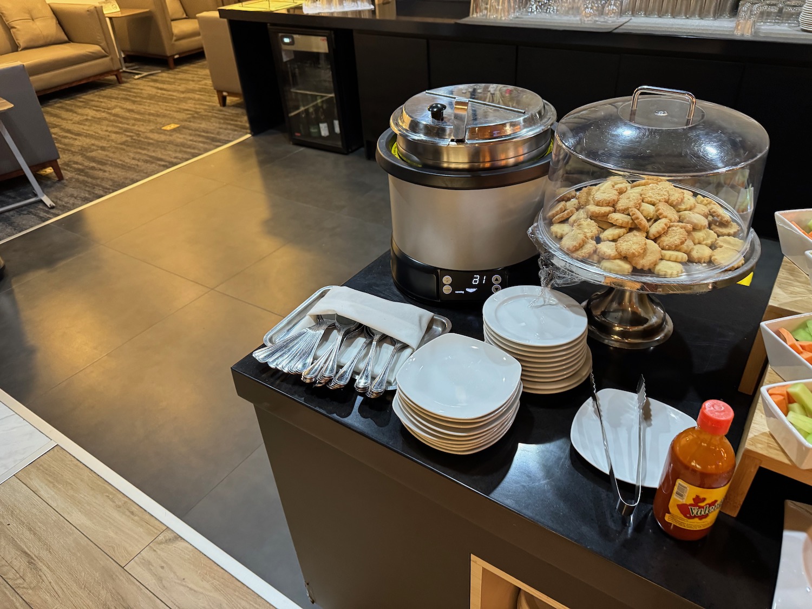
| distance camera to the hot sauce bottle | 83 cm |
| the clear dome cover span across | 29 cm |
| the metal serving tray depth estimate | 114 cm |
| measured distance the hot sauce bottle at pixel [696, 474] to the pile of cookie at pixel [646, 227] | 38 cm |
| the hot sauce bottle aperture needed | 7 cm |
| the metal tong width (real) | 4 cm |
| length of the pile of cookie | 28 cm |
